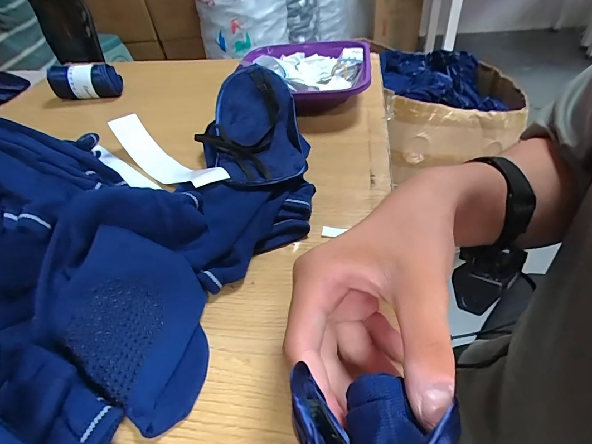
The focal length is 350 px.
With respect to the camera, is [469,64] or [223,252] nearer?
[223,252]

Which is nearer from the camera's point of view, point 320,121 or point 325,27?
point 320,121

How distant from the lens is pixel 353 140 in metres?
0.41

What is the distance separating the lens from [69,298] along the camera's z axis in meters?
0.22

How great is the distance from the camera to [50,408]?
0.18m

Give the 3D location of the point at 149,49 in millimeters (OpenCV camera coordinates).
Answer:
(-780, -916, 1838)

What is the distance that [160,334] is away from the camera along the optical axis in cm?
22.4

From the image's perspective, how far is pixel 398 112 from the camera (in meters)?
0.88

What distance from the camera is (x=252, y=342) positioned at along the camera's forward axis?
9.17 inches

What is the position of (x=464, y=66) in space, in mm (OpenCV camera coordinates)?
(618, -571, 1274)

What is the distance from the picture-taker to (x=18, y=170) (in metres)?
0.23

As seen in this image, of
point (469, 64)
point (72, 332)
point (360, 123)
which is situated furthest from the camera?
point (469, 64)

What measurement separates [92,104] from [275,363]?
50.6 centimetres

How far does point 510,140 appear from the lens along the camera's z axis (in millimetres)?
954

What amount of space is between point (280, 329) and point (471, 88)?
1273mm

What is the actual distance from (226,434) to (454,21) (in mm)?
2185

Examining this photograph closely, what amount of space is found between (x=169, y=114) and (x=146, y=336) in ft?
1.14

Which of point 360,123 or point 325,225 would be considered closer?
point 325,225

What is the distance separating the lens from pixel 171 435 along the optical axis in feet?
0.64

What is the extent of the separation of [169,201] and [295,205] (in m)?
0.10

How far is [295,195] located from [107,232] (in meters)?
0.15

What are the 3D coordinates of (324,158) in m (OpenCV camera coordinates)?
(0.032, -0.071, 0.387)

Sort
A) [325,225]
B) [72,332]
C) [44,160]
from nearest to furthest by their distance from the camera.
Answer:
[72,332] → [44,160] → [325,225]
